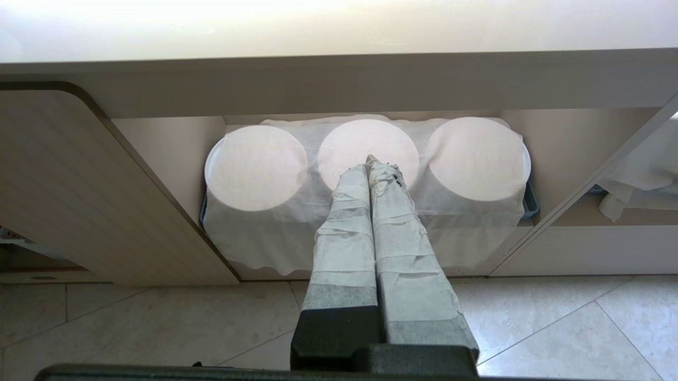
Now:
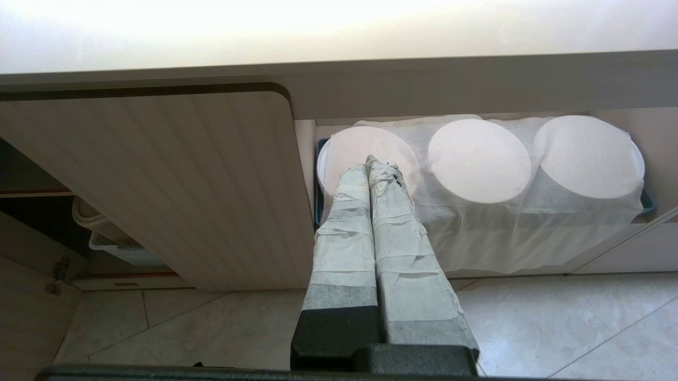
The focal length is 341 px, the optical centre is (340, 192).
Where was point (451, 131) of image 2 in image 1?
[346, 131]
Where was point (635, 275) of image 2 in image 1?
[556, 278]
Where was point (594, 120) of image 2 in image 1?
[491, 122]
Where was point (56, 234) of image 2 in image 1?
out of view
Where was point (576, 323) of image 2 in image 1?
[489, 325]
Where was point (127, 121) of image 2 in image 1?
out of view
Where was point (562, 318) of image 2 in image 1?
[476, 320]
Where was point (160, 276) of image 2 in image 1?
[79, 270]
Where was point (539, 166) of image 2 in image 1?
[427, 167]
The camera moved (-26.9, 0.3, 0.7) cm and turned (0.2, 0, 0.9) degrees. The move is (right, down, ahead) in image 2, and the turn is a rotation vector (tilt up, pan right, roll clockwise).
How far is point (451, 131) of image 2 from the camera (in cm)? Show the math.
Same point in image 1: (346, 131)
Lens distortion: small
Without the rotation = (346, 131) rotated by (-0.2, 0, -0.9) degrees = (345, 132)
Parallax in x = 345 − 451 = -106 px
Pixels from centre = 345 − 340 = 5 px
Depth = (focal length × move right − pixels from centre × move ahead) / parallax = (341 × (-26.9) − 5 × 0.7) / (-106) = (-9172.9 − 3.5) / (-106) = -9176.4 / (-106) = 86.6 cm
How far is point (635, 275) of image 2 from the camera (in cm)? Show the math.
Same point in image 1: (556, 278)
Lens distortion: too large to triangulate
Estimated depth ≈ 115.3 cm
